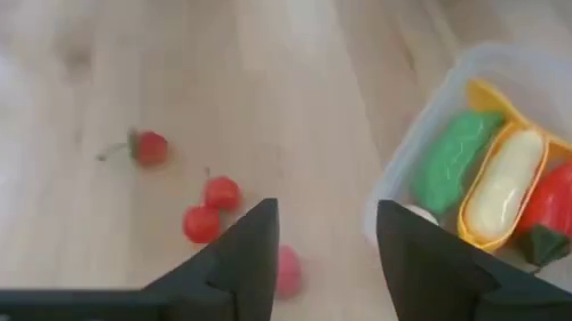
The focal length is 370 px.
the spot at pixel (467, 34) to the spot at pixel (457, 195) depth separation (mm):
97
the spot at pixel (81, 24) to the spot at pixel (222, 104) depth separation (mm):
63
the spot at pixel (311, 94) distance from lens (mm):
314
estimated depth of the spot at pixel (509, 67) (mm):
308
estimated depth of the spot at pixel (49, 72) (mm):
353
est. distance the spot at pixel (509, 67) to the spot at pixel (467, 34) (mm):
48
